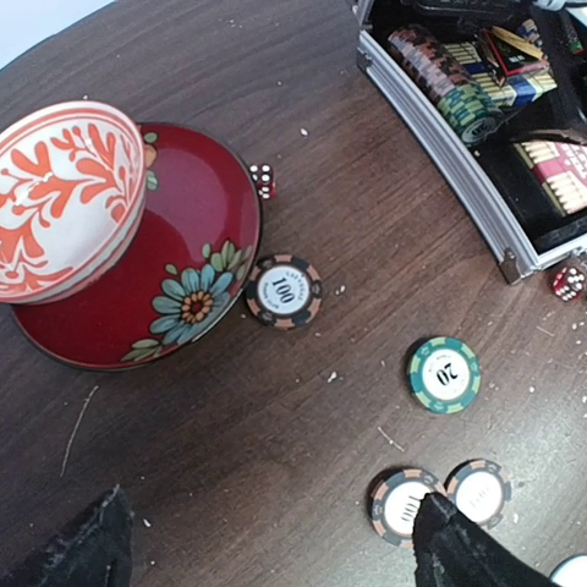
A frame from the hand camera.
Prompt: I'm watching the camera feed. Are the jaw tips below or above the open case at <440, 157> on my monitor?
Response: below

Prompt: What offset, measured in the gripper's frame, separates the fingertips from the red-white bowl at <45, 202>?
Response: left: 13.5 cm, then up: 5.3 cm, then forward: 15.9 cm

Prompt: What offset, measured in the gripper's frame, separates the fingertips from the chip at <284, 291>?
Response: right: 0.6 cm, then up: 0.5 cm, then forward: 13.5 cm

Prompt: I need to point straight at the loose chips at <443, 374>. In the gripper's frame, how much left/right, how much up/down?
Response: right: 8.8 cm, then down: 2.7 cm

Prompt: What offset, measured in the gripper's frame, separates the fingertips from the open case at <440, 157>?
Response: right: 10.8 cm, then up: 7.6 cm, then forward: 19.2 cm

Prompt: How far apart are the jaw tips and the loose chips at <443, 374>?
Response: approximately 13.7 cm

